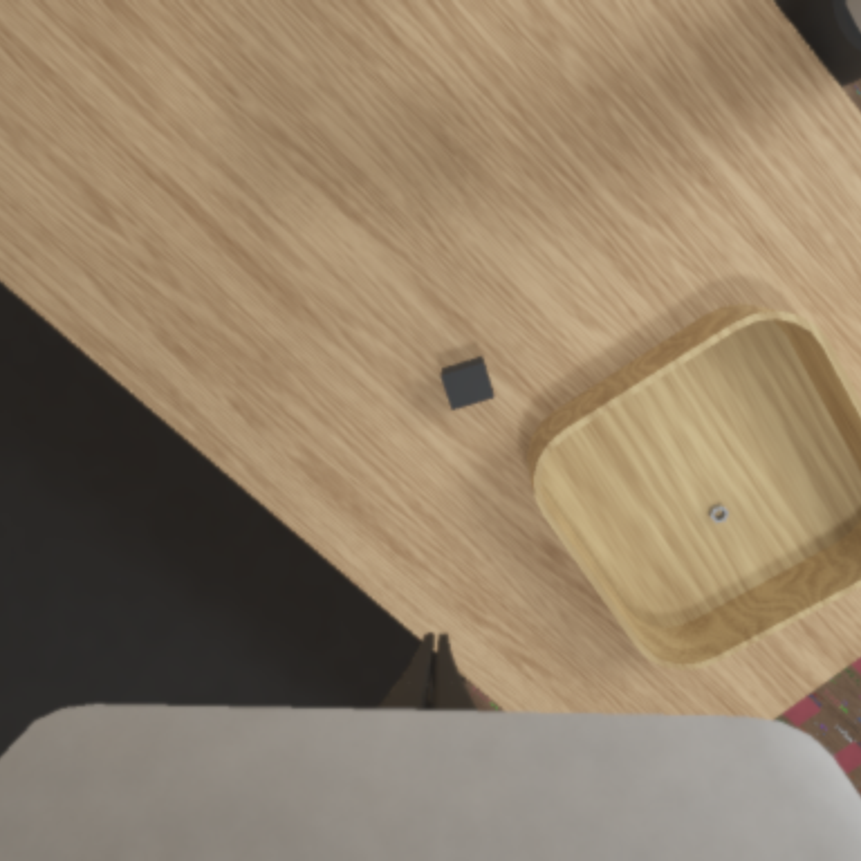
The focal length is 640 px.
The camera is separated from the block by 46.0 centimeters.
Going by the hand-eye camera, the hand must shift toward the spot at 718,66 up.
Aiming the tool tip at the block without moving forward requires 0.5 centimeters right and 0.7 centimeters up.
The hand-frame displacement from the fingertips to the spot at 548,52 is 5.8 centimeters right, 22.5 centimeters up and 33.1 centimeters forward.
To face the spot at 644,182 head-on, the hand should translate 12.9 centimeters right and 14.4 centimeters up.
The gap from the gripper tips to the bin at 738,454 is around 39.8 centimeters.
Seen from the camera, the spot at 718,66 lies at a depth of 42.5 centimeters.
